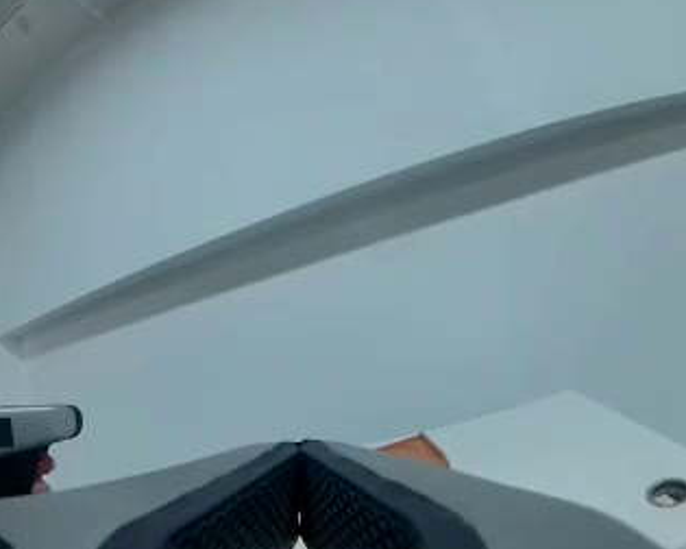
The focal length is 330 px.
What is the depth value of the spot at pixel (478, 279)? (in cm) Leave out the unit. 103.5
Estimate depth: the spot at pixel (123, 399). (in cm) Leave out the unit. 126.7
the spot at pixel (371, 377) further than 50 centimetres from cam Yes
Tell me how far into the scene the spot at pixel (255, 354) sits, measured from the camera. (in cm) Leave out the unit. 115.7
